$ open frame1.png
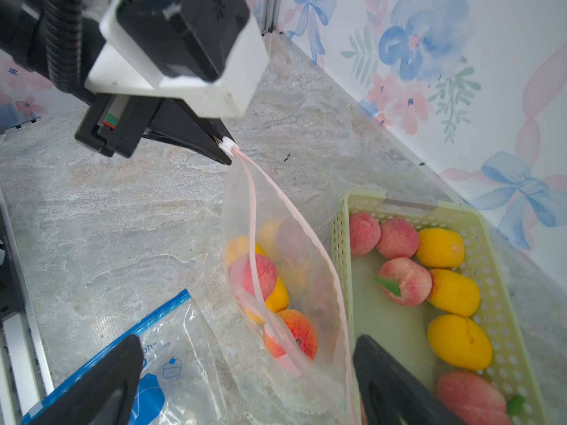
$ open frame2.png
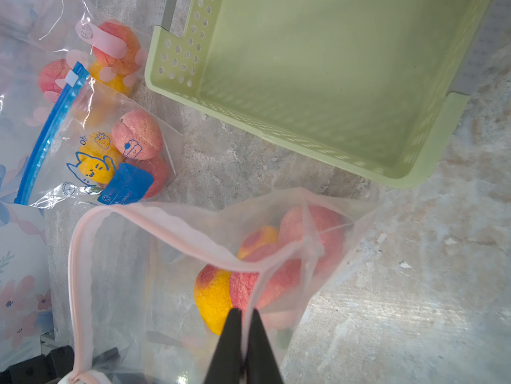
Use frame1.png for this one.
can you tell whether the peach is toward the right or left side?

right

